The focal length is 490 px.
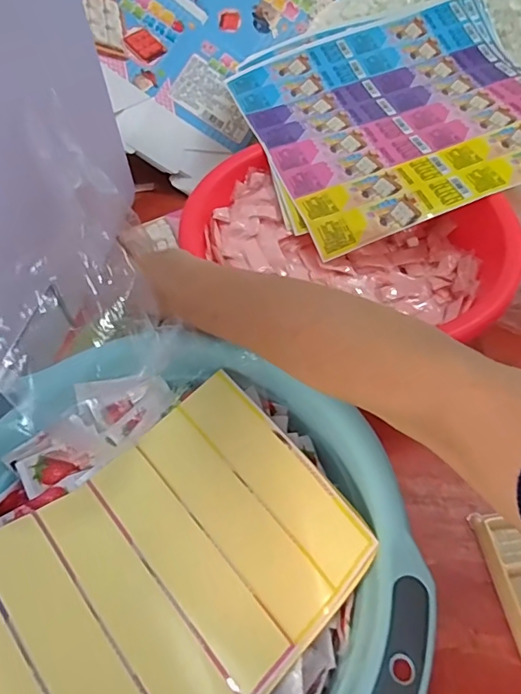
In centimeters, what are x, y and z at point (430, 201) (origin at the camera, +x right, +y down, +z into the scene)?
(17.5, -15.0, 48.7)

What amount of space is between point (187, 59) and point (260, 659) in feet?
2.244

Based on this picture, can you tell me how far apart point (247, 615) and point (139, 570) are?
7.5cm

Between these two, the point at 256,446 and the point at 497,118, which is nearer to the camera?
the point at 256,446

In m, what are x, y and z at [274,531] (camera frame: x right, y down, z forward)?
(0.010, 0.124, 0.358)

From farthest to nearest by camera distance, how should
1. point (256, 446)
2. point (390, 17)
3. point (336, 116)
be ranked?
point (390, 17)
point (336, 116)
point (256, 446)

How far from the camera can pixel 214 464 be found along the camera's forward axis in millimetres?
381

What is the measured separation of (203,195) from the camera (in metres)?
0.509

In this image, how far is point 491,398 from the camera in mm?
234

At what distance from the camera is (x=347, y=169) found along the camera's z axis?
52.2 cm

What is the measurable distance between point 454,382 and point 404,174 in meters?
0.341

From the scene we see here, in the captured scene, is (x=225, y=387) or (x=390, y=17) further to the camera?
(x=390, y=17)

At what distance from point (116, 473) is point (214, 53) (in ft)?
1.917

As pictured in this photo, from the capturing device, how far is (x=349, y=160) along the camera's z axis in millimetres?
528

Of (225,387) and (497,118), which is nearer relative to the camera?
(225,387)

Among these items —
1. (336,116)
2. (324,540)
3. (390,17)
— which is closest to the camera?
(324,540)

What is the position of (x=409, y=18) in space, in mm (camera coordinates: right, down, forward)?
(204, -451, 617)

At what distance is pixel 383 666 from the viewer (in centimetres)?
27.6

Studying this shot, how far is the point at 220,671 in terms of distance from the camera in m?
0.318

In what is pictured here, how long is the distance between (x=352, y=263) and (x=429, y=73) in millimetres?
300

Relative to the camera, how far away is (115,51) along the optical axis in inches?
24.52

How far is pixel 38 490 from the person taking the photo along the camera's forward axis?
0.374 metres

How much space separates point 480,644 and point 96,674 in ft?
0.841
